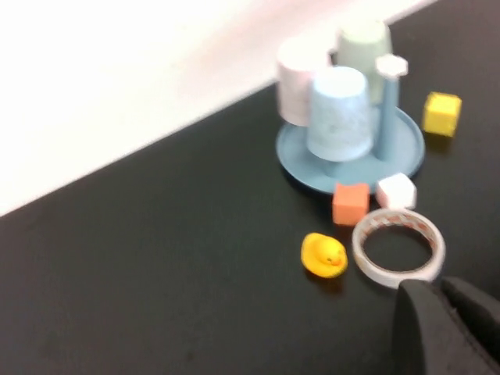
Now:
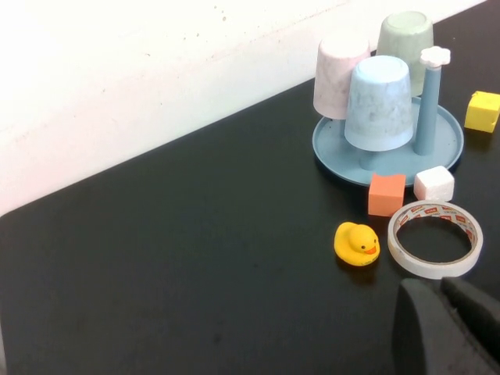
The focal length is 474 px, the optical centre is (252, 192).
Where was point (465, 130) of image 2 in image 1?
[424, 134]
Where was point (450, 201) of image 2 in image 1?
[411, 208]
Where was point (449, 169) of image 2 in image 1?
[409, 176]
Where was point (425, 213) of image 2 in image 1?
[388, 221]
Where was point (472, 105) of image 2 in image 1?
[431, 109]
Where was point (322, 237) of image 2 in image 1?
[289, 249]
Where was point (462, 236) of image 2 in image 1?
[424, 242]
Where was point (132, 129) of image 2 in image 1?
[92, 143]
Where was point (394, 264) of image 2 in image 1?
[361, 274]
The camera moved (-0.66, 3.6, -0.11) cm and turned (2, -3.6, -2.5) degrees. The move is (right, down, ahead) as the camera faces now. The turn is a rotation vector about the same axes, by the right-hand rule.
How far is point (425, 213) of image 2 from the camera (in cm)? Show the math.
Match in image 1: (388, 221)
Lens distortion: small
Without the rotation = (388, 221) rotated by (-2, 3.6, 2.5) degrees = (420, 245)
Parallax in y = 245 - 213 = 32 px
Pixels from centre = 245 - 192 = 53 px
Depth = (focal length × move down - pixels from centre × move ahead) / parallax = (474 × 3.6 - 53 × (-0.11)) / 32 = (1706.4 - (-5.83)) / 32 = 1712.23 / 32 = 53.5 cm
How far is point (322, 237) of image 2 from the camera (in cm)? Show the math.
Match in image 1: (289, 249)
Lens distortion: small
Without the rotation = (289, 249) rotated by (-2, 3.6, 2.5) degrees = (316, 269)
Parallax in y = 269 - 237 = 32 px
Pixels from centre = 269 - 192 = 77 px
Depth = (focal length × move down - pixels from centre × move ahead) / parallax = (474 × 3.6 - 77 × (-0.11)) / 32 = (1706.4 - (-8.47)) / 32 = 1714.87 / 32 = 53.6 cm
